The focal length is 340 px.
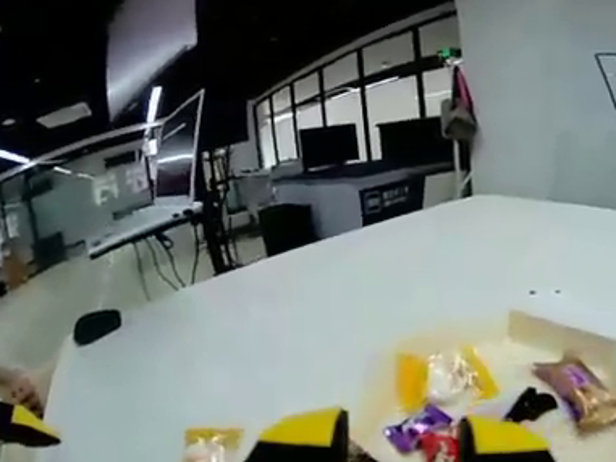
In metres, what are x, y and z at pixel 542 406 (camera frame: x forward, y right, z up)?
(0.162, 0.149, -0.117)

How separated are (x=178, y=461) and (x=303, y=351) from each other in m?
0.175

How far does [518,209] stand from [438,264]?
1.484 feet

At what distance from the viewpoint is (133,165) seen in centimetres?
597.6

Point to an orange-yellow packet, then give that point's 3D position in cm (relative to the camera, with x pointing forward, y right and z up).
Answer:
(445, 377), at (21.7, 9.7, -10.8)

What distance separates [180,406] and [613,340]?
0.388 metres

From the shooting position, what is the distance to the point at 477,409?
0.628ft

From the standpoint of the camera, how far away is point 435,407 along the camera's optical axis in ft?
0.660

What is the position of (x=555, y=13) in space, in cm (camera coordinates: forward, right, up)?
(156.1, 157.7, 163.8)

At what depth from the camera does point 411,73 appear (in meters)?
3.455

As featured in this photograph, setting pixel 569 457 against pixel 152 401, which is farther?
pixel 152 401

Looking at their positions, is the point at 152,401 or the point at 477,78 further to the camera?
the point at 477,78

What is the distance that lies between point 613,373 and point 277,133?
6032 millimetres

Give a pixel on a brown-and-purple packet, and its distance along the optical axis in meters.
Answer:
(579,391), 0.155 meters

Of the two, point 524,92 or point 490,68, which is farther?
point 490,68

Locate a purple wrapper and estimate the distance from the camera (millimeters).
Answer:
[417, 428], 186 millimeters

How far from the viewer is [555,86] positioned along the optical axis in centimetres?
175.0

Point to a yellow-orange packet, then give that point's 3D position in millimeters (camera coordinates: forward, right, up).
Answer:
(207,456), at (195, -82, -152)

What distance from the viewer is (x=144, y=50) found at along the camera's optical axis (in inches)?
25.62

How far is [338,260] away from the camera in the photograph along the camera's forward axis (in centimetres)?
60.0

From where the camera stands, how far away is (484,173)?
2.315 meters
